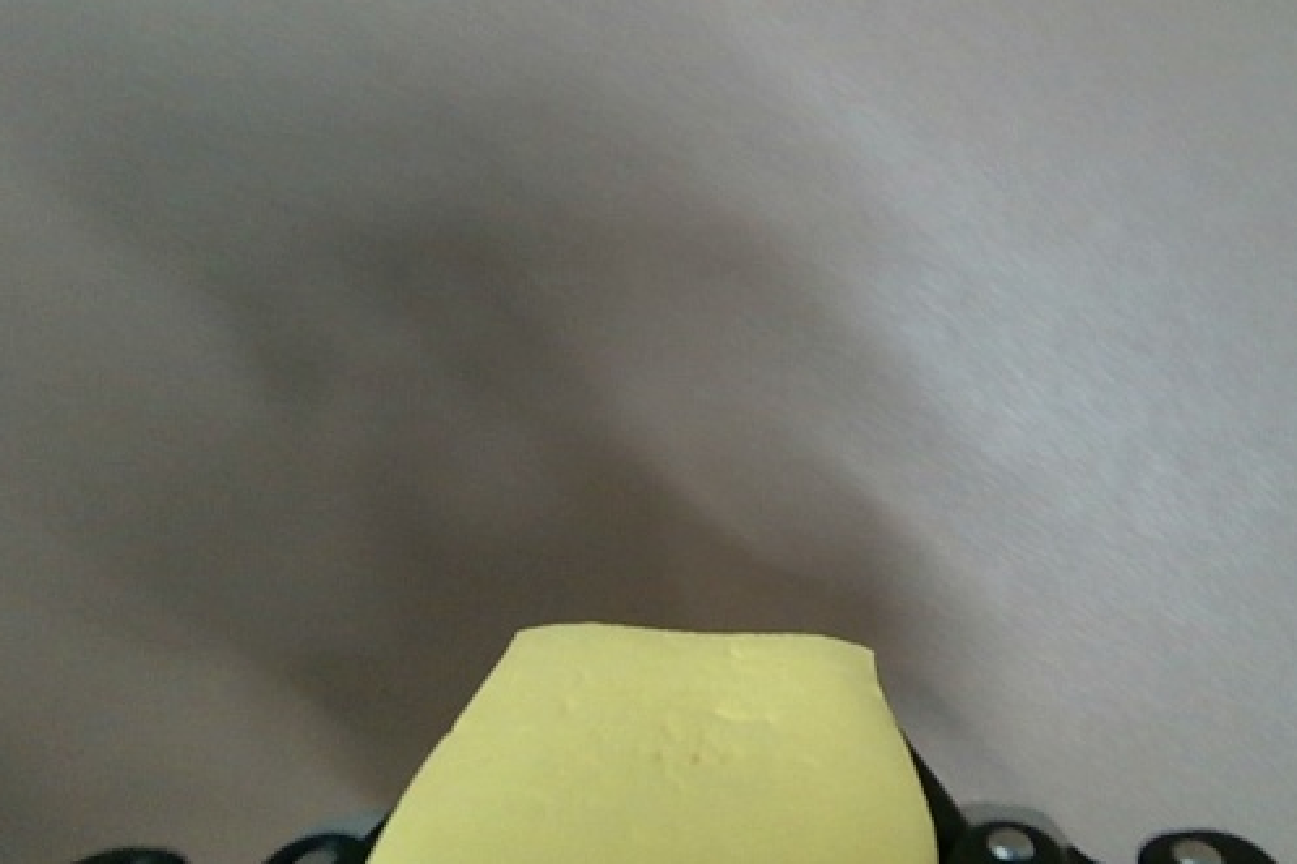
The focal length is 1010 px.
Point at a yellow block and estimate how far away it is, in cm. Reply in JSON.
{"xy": [656, 810], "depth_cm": 10.3}
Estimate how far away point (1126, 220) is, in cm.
17.0
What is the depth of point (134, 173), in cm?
17.0
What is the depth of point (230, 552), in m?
0.18
